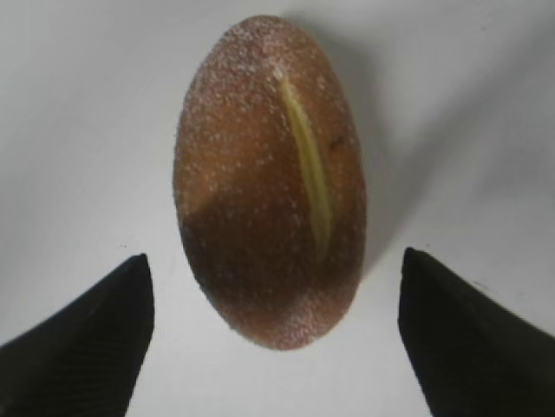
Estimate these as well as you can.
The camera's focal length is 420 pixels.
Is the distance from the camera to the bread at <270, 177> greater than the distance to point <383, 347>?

No.

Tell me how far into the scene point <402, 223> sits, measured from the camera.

17.8 centimeters.

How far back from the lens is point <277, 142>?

11.9 centimeters.

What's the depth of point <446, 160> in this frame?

17.3 centimeters.

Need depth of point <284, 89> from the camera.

12.1 centimeters.

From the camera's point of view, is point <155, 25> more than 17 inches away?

No.

